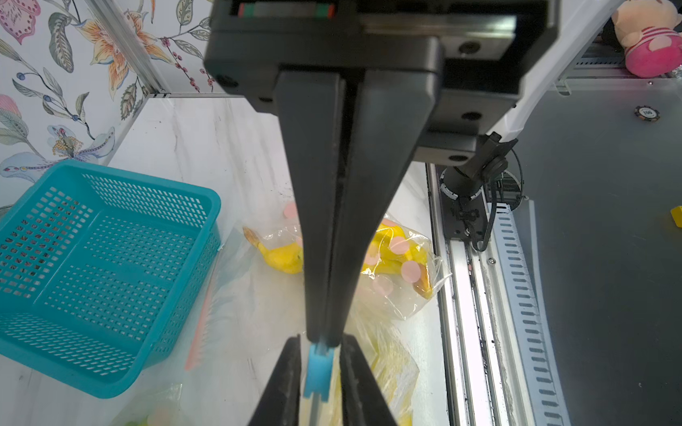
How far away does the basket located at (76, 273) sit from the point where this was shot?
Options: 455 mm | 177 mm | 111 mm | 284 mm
455 mm

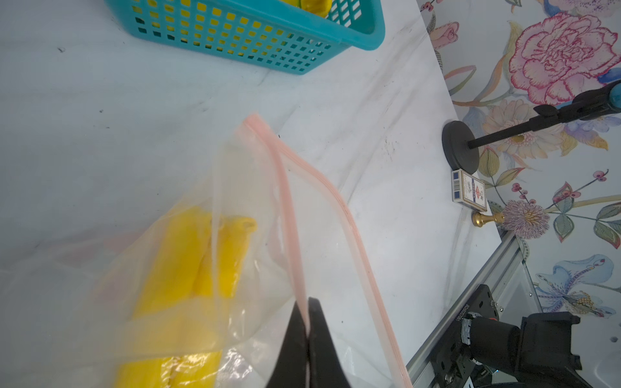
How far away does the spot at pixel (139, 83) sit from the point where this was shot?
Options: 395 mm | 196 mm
196 mm

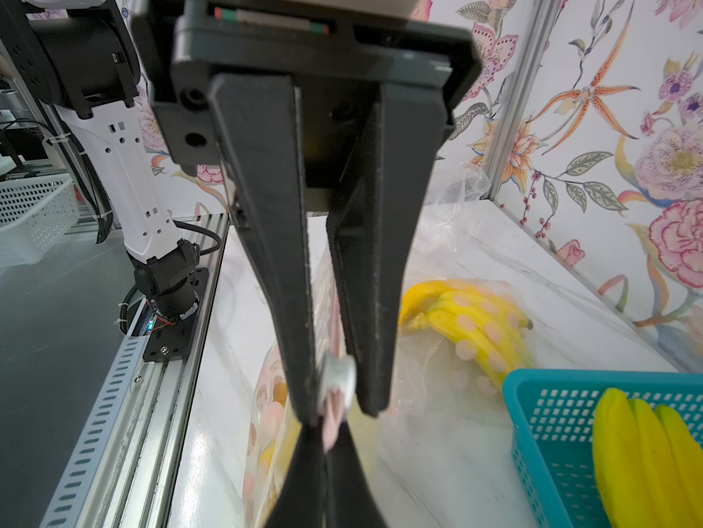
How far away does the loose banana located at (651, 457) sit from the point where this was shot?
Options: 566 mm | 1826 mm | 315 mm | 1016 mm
315 mm

